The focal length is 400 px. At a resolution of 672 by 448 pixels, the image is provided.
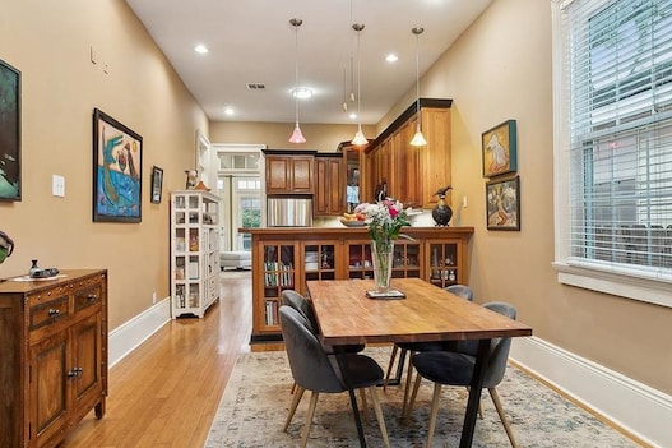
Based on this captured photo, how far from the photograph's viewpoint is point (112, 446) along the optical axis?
2.19 meters

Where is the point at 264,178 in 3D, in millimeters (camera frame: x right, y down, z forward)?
(-1315, -855, 7494)

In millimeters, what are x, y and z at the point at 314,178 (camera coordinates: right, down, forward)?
(-400, -872, 7617)

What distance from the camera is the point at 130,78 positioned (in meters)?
3.91

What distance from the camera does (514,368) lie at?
3245 millimetres

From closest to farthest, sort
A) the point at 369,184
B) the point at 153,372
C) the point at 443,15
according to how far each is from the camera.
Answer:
the point at 153,372 < the point at 443,15 < the point at 369,184

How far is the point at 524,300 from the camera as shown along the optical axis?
3283 millimetres

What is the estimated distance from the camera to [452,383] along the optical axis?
194cm

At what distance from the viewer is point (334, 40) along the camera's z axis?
4450mm

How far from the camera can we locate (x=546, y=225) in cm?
297

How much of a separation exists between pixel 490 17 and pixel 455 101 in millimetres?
957

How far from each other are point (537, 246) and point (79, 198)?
3.48 m

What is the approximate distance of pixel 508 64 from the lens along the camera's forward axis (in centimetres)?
341

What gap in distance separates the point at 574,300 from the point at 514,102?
65.6 inches

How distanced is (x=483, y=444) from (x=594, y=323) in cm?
110

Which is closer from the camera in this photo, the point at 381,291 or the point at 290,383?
the point at 381,291

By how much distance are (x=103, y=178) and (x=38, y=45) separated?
1.09 meters

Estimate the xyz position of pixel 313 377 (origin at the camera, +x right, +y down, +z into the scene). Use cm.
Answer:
(-11, 72, 191)

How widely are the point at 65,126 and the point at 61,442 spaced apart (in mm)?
1978

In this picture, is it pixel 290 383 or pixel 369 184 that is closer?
pixel 290 383

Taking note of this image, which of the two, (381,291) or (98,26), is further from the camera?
(98,26)

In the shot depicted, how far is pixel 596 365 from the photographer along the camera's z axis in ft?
8.13

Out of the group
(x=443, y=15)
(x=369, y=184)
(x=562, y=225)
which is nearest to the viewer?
(x=562, y=225)
